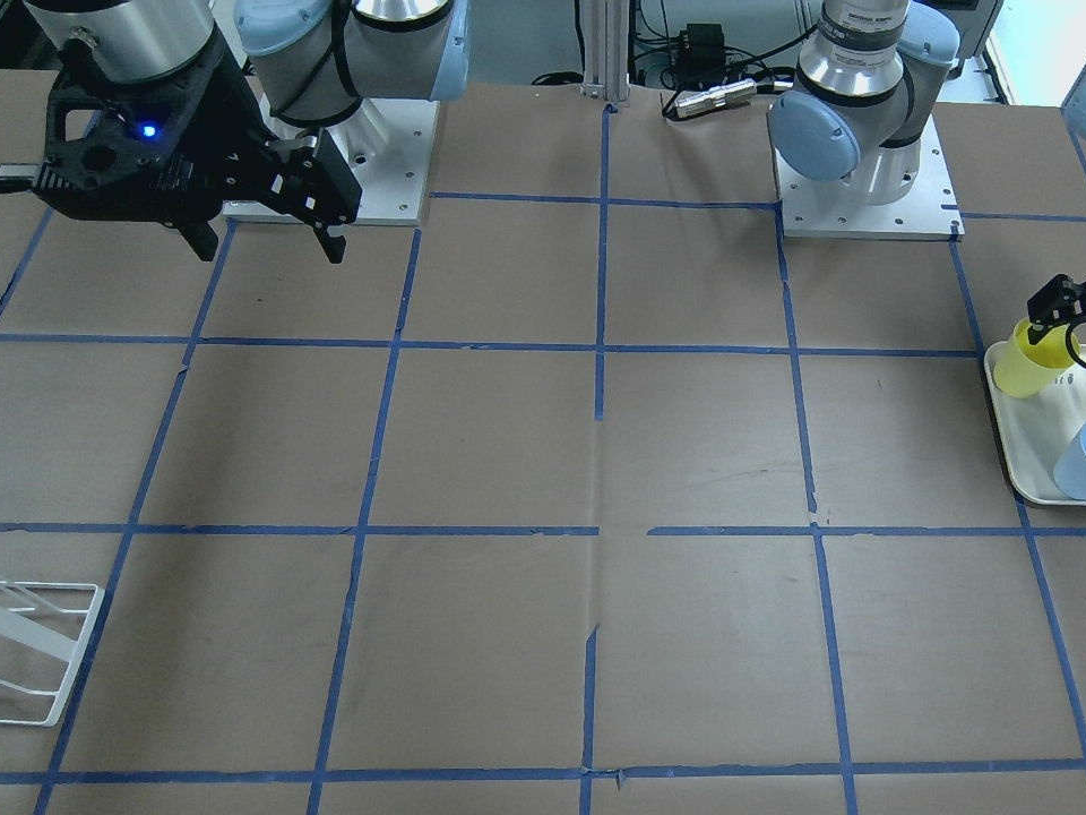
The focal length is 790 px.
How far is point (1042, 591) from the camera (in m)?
0.84
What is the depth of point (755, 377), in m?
0.96
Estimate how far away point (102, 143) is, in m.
0.39
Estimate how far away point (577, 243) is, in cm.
104.5
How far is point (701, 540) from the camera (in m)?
0.85
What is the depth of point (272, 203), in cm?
49.9
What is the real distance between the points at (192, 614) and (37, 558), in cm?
17.8
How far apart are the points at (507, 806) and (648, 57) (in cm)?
209.0
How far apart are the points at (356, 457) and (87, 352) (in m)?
0.37
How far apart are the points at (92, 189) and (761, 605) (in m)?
0.66
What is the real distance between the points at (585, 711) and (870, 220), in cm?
73.3
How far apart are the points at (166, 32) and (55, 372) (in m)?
0.71
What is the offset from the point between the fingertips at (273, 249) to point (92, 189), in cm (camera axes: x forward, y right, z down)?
-18.1, 0.1, 0.8
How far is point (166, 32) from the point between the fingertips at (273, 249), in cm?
19.3
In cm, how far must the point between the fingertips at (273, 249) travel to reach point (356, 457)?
36.2
